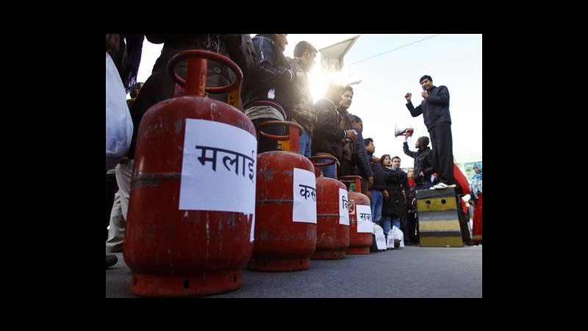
Which one is less deep in the scene, the gray trousers @ [120, 207] or the red gas cylinder @ [192, 191]?
the red gas cylinder
Give me the longest visible dimension of the red gas cylinder @ [192, 191].
about 0.63 metres
Give your best guess for how wide the red gas cylinder @ [192, 191] is.
about 0.31 metres
